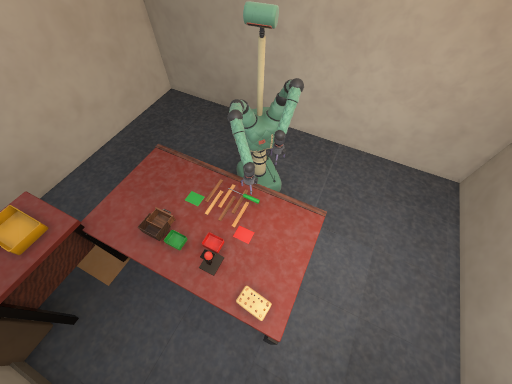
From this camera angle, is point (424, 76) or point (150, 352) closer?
point (150, 352)

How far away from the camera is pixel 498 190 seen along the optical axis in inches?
87.52

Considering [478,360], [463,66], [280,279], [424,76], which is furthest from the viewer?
[424,76]

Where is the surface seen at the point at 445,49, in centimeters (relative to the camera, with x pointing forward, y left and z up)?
(200.2, -164.6, 123.8)

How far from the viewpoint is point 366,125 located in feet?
9.38

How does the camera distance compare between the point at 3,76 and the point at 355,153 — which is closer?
the point at 3,76

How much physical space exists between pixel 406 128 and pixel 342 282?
1.90 meters

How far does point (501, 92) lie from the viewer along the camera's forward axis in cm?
205.3

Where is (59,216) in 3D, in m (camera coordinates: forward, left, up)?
(1.646, 1.403, -0.175)

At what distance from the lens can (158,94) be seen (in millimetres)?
3716

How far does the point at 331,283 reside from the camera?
7.249 feet

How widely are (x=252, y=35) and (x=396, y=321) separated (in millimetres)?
3266

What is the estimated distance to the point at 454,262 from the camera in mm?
2337

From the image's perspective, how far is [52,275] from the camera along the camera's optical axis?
170.6 cm

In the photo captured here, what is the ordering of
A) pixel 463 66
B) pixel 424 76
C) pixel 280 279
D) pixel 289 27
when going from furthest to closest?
pixel 289 27
pixel 424 76
pixel 463 66
pixel 280 279

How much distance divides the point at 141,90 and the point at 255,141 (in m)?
2.40

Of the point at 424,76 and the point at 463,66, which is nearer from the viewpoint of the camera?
the point at 463,66

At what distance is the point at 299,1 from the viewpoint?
2206 mm

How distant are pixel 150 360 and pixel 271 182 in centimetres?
194.5

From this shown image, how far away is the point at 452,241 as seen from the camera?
2461 mm

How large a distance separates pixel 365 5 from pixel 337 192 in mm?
1811

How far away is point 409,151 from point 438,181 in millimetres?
537

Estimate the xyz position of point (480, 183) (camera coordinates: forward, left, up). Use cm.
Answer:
(251.1, -244.5, 9.3)
